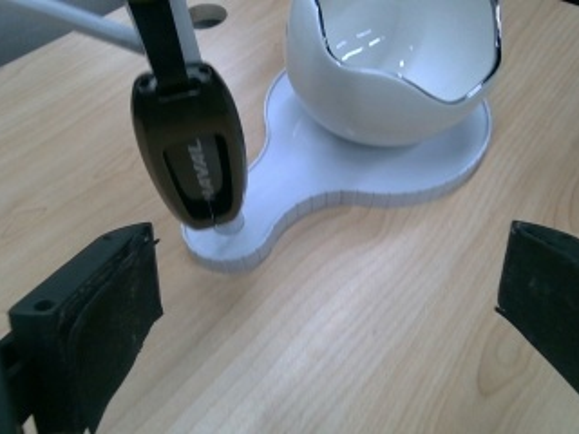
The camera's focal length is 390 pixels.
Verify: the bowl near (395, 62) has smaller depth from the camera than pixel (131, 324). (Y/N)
N
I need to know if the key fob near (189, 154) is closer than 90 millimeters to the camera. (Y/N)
N
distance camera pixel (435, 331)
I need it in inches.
8.4 inches
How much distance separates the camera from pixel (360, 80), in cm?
20.4 centimeters
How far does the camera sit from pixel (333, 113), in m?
0.230 meters
